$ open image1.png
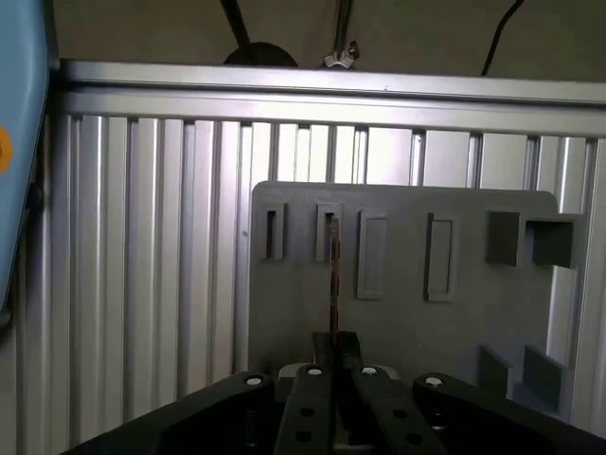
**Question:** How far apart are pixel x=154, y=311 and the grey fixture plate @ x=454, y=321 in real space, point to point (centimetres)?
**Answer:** 21.2 cm

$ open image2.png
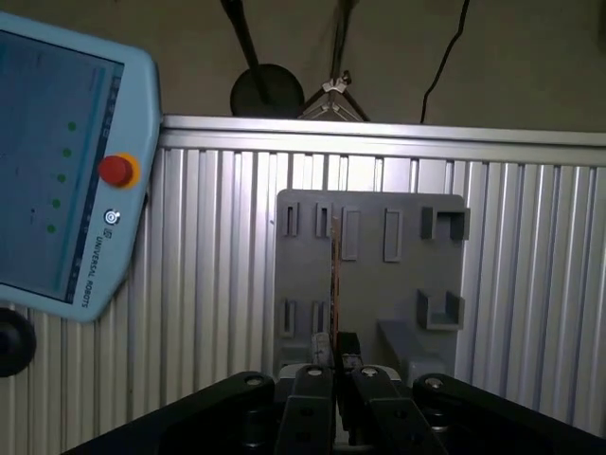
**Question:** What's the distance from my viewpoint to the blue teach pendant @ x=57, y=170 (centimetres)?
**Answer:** 39.1 cm

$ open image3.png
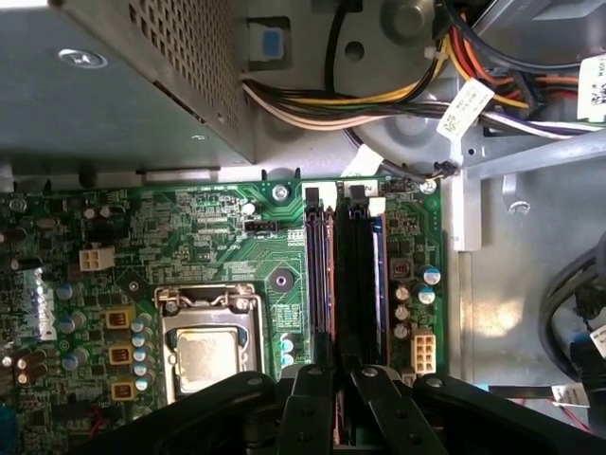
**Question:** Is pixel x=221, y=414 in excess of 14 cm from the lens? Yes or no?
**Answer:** No

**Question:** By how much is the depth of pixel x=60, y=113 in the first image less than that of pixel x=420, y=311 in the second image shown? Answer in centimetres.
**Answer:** 14.8 cm

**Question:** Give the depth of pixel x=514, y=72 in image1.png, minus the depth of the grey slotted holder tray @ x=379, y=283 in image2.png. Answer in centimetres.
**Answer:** 65.8 cm

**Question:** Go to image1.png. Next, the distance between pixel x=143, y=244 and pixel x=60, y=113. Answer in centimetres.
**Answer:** 10.8 cm

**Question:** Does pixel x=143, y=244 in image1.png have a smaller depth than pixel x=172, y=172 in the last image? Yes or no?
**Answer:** No

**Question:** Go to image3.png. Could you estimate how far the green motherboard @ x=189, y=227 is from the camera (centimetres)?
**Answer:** 18.6 cm

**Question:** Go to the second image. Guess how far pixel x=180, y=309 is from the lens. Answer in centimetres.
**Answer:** 43.3 cm

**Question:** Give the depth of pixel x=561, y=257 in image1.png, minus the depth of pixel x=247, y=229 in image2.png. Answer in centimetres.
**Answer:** -19.9 cm

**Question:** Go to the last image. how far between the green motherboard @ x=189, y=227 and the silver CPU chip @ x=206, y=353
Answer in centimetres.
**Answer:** 6.2 cm

